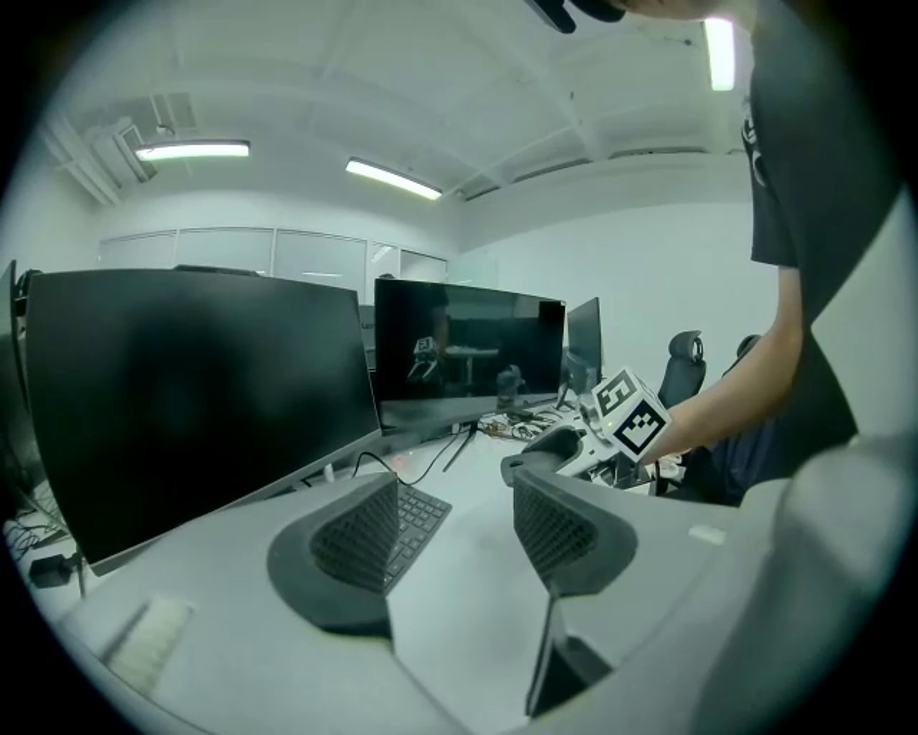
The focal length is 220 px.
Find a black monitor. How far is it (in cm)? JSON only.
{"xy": [453, 348], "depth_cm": 54.3}
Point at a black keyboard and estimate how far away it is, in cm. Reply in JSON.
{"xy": [422, 514], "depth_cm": 35.7}
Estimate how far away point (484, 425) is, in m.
0.759
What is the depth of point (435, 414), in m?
0.552
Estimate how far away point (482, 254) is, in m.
3.349
